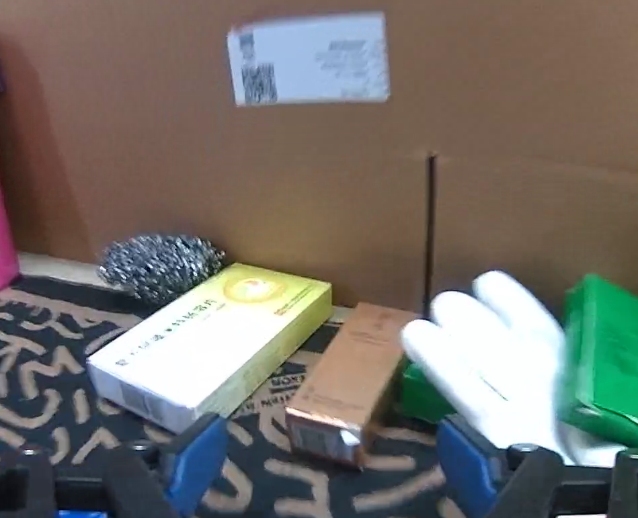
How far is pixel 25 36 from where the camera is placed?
0.271m

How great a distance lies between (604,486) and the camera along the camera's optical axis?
0.072m

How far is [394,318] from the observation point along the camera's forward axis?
0.222m

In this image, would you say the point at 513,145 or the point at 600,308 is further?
the point at 513,145

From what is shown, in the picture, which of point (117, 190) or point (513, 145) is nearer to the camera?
point (513, 145)

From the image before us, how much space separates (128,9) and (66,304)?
0.609ft

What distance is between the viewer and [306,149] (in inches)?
9.59

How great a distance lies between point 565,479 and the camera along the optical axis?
0.075 metres

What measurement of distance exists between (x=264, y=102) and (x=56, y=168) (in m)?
0.173

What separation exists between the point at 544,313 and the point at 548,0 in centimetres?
13.4

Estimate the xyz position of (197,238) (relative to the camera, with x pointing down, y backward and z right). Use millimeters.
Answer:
(-13, -286, -71)

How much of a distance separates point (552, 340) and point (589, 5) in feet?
0.466

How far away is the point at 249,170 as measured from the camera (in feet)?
0.857

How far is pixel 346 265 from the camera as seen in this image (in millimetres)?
266

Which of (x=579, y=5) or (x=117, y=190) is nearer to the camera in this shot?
(x=579, y=5)

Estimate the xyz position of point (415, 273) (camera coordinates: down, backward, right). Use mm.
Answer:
(7, -254, 50)

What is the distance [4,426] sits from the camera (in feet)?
0.643
